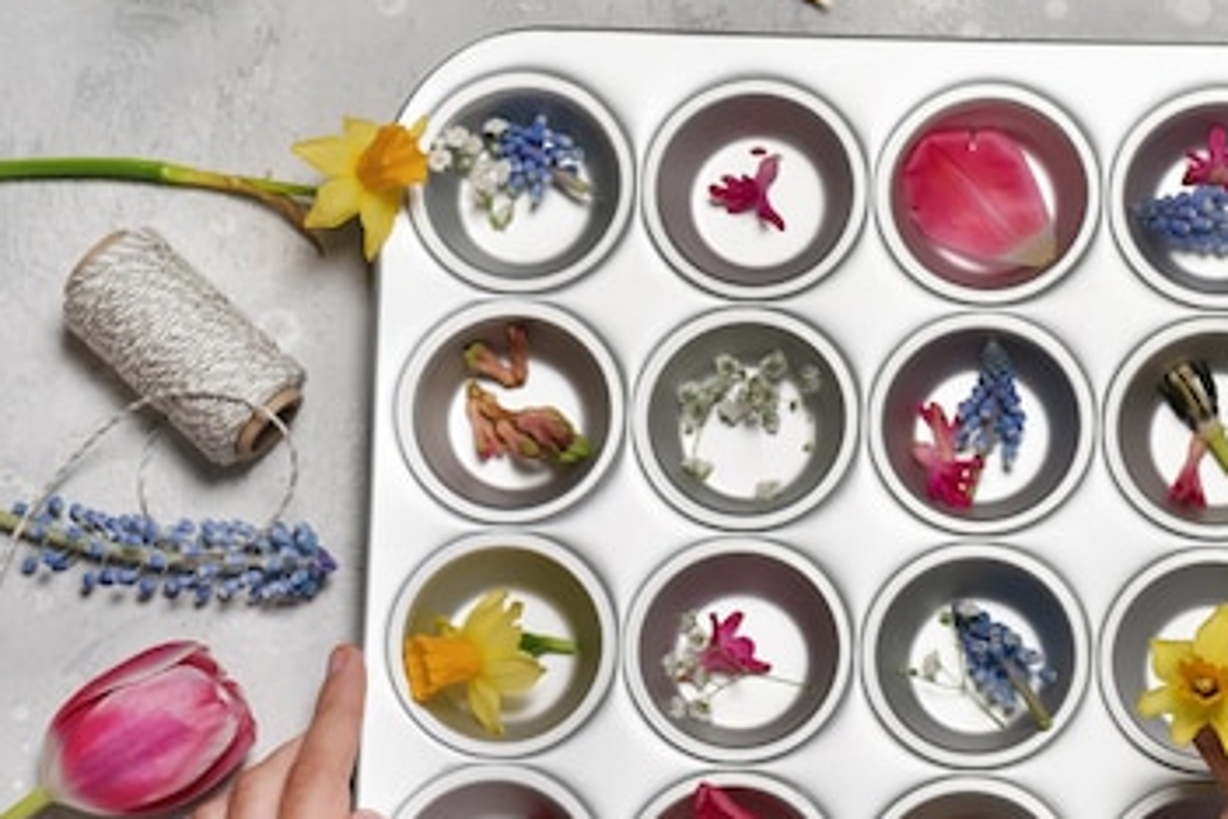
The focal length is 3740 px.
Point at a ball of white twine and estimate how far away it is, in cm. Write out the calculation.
Location: (183, 348)
Edge pixels: (85, 257), (278, 439)
Span in the image = sqrt((278 - 85)**2 + (439 - 257)**2) = 265 px
Actual span ~ 7.1 cm
Depth = focal length * actual span / span in the image = 3740 * 7.1 / 265 = 100.2 cm
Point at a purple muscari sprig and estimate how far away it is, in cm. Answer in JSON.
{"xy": [173, 554], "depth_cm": 101.9}
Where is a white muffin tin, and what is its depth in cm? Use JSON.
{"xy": [1075, 526], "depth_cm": 98.7}
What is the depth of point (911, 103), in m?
0.997
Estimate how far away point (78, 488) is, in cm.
103.1
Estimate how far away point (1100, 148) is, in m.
0.994
